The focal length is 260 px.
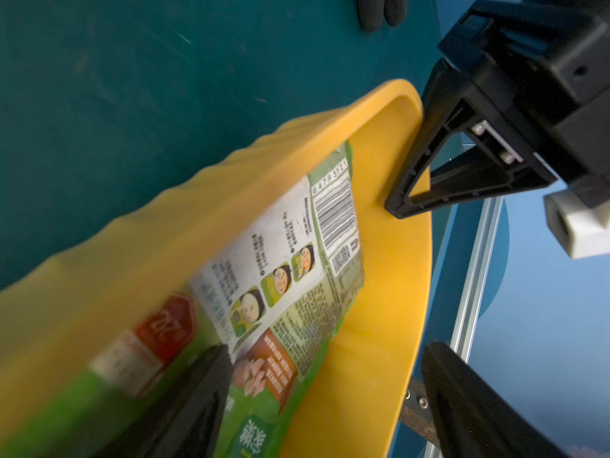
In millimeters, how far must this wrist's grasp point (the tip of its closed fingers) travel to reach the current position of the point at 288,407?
92

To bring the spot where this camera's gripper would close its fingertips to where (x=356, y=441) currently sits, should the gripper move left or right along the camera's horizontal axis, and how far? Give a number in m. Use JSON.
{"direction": "right", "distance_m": 0.026}

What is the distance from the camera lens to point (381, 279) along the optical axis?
0.201 m

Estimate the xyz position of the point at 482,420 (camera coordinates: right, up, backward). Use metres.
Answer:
(0.045, -0.045, -0.063)

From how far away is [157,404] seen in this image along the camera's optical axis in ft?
0.227

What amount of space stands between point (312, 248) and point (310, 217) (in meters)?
0.017

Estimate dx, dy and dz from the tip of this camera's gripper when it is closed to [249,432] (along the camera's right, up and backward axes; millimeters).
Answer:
(-35, -51, -42)

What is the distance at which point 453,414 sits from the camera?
3.12 inches

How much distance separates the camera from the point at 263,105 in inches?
6.31

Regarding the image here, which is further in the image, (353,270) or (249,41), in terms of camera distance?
(353,270)

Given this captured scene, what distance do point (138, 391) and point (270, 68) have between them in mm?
162

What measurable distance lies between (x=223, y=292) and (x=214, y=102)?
0.094 metres

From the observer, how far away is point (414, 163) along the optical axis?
137mm

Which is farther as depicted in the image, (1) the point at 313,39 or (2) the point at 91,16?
(1) the point at 313,39

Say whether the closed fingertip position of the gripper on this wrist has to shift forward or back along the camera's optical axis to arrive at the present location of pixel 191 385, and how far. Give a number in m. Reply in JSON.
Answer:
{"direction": "back", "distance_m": 0.022}

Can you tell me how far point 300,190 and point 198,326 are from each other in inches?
2.57

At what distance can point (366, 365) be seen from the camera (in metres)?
0.191

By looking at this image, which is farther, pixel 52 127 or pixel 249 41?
pixel 249 41

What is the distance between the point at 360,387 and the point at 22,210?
19.9 centimetres

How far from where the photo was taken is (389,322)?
0.647 feet

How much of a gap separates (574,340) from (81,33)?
0.676m

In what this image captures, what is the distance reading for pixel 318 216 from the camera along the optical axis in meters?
0.134

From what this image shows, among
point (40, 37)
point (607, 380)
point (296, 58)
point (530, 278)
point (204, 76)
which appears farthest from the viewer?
point (530, 278)

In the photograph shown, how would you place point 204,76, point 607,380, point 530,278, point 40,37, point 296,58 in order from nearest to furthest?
point 40,37 < point 204,76 < point 296,58 < point 607,380 < point 530,278

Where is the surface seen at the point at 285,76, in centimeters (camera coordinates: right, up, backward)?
(-1.2, 9.6, -16.9)

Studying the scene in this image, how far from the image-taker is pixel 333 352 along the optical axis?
0.203 meters

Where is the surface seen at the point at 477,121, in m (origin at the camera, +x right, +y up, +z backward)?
(0.085, 0.049, -0.118)
